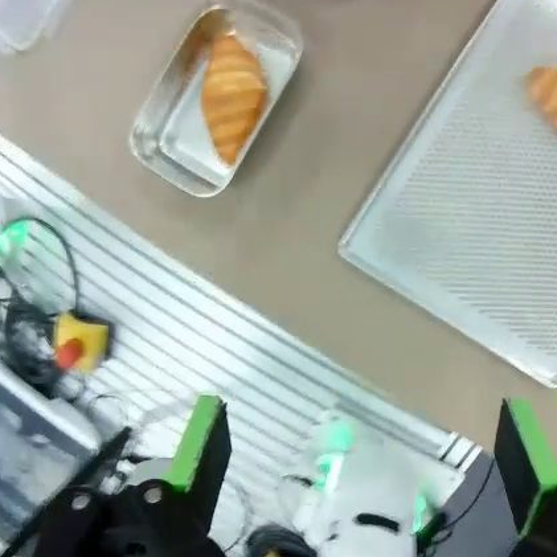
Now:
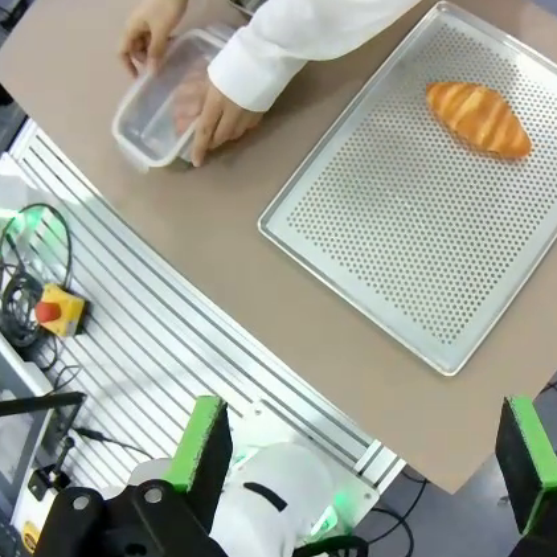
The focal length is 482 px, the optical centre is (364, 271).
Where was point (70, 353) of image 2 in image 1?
[102, 382]
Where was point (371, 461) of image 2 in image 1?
[452, 446]
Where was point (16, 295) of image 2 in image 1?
[17, 324]
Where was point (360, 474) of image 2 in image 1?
[442, 459]
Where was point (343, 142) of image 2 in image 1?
[429, 141]
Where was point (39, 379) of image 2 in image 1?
[71, 416]
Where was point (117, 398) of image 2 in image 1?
[166, 420]
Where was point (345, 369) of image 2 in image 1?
[452, 392]
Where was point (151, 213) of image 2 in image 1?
[191, 240]
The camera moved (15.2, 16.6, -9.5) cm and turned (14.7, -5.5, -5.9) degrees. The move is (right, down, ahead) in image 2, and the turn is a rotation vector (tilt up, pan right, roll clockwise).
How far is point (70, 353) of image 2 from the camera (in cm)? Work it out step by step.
In image 1: (102, 382)
Lens distortion: too large to triangulate
Depth ≈ 78.8 cm
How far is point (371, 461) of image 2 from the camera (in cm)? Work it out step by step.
In image 1: (452, 446)
Lens distortion: too large to triangulate
Depth ≈ 68.6 cm
